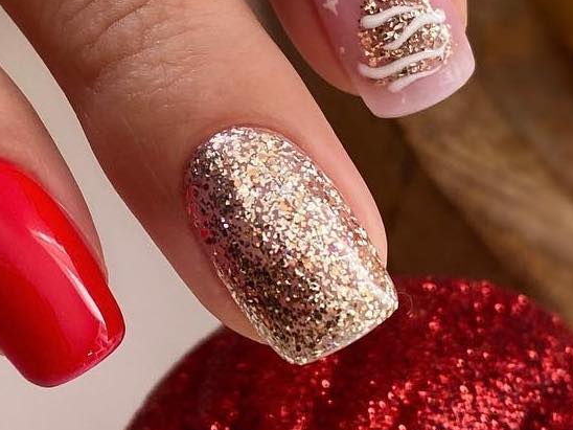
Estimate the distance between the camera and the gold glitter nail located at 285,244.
I'd say 4.3 inches.
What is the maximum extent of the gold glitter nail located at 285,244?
I'd say 0.6 inches.
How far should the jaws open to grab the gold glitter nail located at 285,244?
Somewhere near 0.4 inches.
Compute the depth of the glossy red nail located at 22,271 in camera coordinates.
It's roughly 4.4 inches from the lens.
